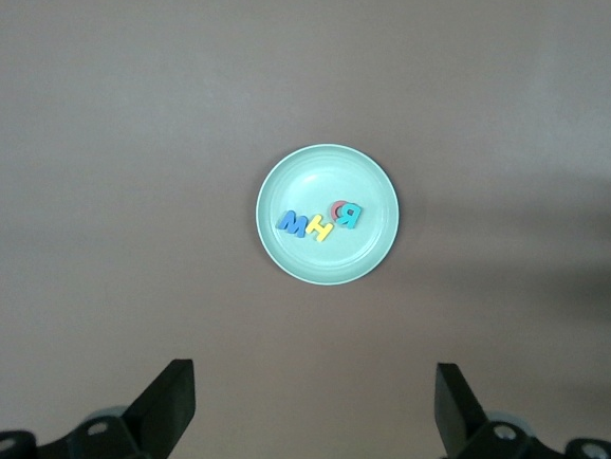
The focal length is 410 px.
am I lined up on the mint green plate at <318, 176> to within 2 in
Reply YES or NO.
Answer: NO
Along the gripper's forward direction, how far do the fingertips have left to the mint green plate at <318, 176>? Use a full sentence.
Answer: Ignoring sideways offset, the mint green plate at <318, 176> is ahead of the fingertips along the tool axis by 429 mm.
